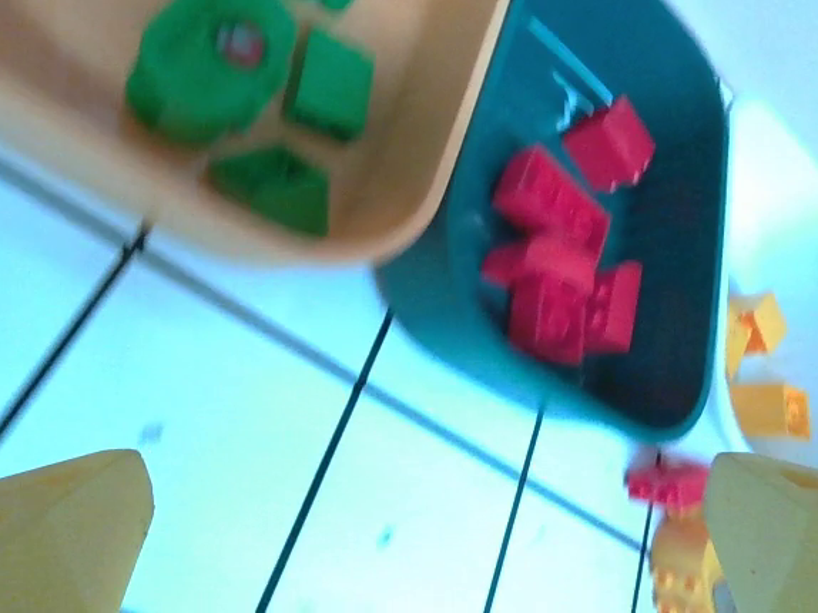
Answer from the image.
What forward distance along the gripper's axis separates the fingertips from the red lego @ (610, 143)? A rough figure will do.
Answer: Estimated 25 centimetres.
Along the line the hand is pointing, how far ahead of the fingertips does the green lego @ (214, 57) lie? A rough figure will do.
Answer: 13 centimetres ahead.
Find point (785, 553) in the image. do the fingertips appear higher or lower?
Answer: The fingertips are higher in the image.
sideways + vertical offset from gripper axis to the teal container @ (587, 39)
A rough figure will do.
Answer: The gripper should go 10 centimetres to the right and 5 centimetres up.
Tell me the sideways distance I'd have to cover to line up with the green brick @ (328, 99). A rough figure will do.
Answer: Something like 4 centimetres to the left.
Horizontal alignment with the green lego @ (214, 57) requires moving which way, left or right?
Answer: I'm going with left.
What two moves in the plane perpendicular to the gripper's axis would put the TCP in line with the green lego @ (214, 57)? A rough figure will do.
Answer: To line the gripper up with the green lego @ (214, 57) in its own frame, it should move 7 centimetres to the left and 5 centimetres up.
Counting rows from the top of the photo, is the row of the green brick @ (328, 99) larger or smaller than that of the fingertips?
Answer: The row number is smaller for the green brick @ (328, 99).
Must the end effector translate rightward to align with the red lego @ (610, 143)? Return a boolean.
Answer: True
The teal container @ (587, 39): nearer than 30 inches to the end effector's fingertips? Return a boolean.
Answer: True
